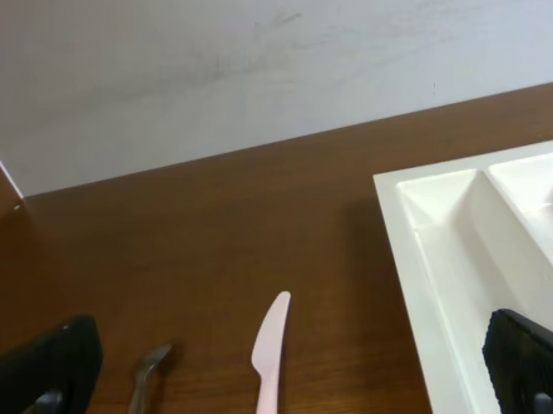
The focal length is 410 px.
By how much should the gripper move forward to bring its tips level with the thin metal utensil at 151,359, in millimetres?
148 millimetres forward.
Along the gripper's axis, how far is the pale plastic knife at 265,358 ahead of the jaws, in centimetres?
13.7 centimetres along the approach axis.
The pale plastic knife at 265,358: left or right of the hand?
Left, that's it.
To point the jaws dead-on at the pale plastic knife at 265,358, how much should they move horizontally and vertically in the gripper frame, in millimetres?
It's 22 millimetres left and 164 millimetres down in the gripper's frame.
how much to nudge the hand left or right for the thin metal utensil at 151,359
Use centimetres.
That's 11.0 centimetres left.
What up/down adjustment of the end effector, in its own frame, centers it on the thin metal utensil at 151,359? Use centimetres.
In the gripper's frame, the vertical correction needed to align with the thin metal utensil at 151,359 is 17.9 centimetres down.
